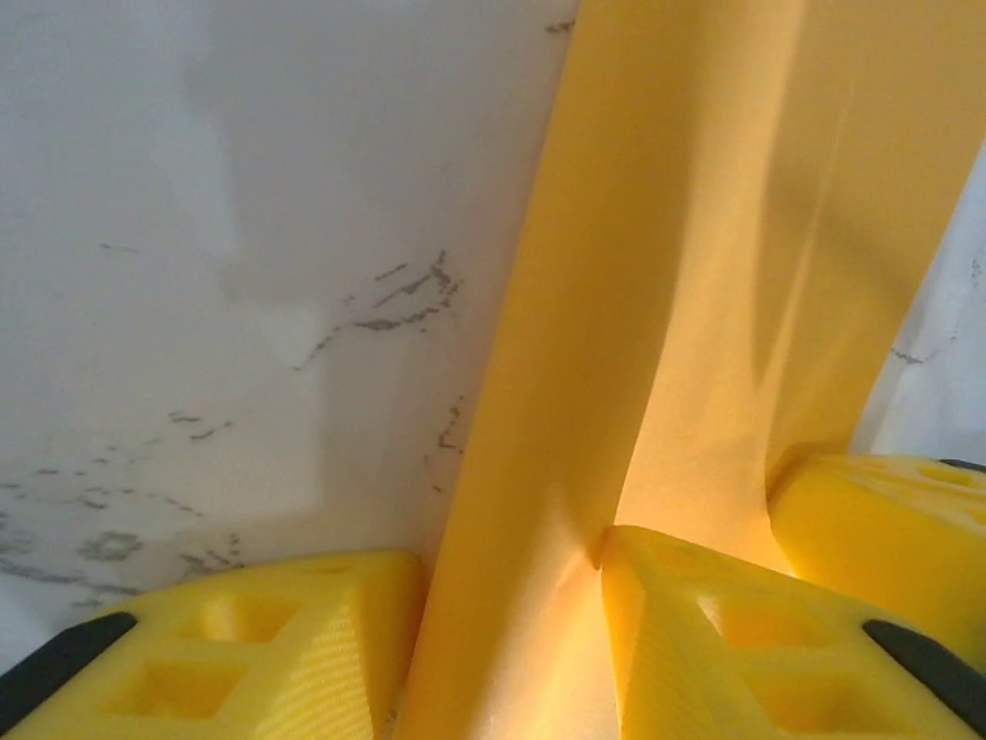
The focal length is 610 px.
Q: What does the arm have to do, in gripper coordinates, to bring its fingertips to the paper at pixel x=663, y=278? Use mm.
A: Right: 22 mm, up: 44 mm, forward: 7 mm.
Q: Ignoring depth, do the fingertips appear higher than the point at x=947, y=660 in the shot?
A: Yes.
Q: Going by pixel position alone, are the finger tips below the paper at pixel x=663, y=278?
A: Yes.
